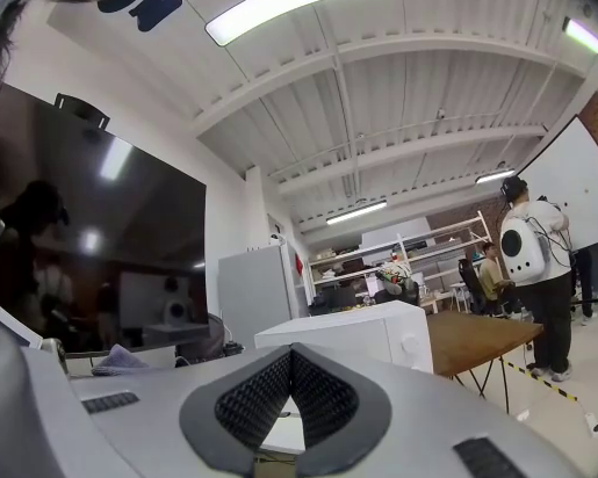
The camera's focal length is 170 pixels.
does the surface at (238, 196) sit closer to the lens than the surface at (197, 178) does
Return a boolean. False
How far off is the surface at (386, 153) from whoever took this picture? 7.6 feet.
the surface at (336, 203) further from lens than the surface at (380, 102)
Return a boolean. True
